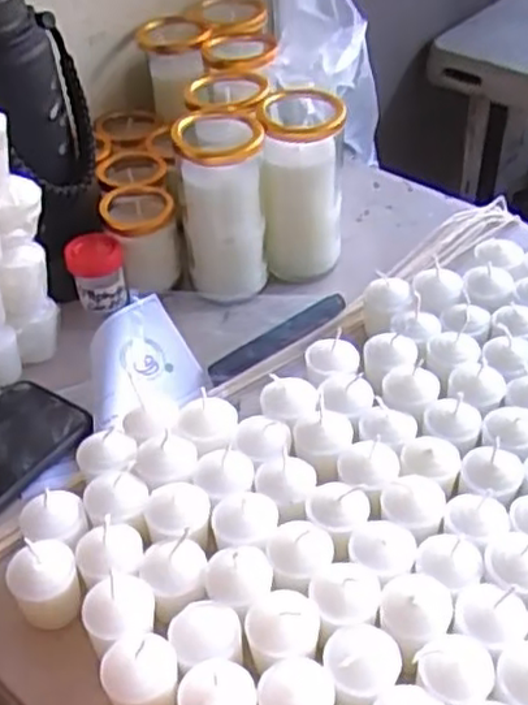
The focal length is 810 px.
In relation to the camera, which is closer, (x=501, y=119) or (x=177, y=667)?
(x=177, y=667)

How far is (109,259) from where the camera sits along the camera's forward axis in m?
0.651

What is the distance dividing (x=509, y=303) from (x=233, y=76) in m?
0.316

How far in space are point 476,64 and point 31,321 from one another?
2.514ft

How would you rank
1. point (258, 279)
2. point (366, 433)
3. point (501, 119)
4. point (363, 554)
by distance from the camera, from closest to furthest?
1. point (363, 554)
2. point (366, 433)
3. point (258, 279)
4. point (501, 119)

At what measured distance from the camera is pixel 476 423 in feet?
1.748

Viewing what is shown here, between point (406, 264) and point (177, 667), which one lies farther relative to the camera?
point (406, 264)

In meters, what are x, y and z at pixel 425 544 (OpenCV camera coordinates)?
(0.095, 0.112, 0.462)

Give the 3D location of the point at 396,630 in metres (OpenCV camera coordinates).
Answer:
(0.071, 0.149, 0.422)

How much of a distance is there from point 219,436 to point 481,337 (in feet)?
0.705

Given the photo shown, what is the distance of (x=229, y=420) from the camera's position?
21.27 inches

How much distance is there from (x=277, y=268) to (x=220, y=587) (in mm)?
347

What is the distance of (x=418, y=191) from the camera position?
83.3 cm

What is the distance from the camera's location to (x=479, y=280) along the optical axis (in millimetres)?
644

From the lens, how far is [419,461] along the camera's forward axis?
19.96 inches

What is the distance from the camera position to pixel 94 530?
18.85 inches

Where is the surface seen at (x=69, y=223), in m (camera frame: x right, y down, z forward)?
(-0.157, -0.104, 0.669)

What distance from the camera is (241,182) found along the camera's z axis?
637 mm

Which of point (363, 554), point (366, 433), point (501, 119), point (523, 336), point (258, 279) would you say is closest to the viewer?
point (363, 554)

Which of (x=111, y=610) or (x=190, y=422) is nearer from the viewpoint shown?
(x=111, y=610)

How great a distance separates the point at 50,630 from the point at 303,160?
1.293 feet

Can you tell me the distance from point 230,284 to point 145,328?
118mm

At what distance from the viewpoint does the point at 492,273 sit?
63.8 cm
